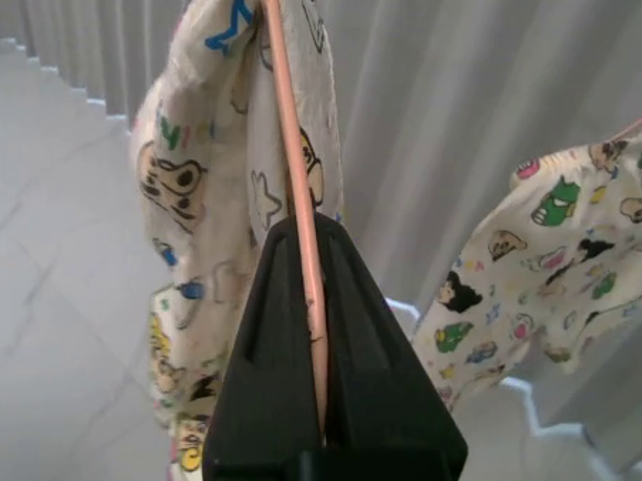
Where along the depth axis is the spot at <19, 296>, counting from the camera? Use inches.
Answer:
53.2
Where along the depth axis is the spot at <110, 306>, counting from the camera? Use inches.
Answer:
55.2
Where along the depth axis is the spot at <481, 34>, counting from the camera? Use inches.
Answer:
44.5
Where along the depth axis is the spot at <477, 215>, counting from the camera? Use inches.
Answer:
52.5
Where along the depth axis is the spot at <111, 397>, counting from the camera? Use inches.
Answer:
46.3
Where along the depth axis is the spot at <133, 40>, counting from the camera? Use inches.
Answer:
75.5
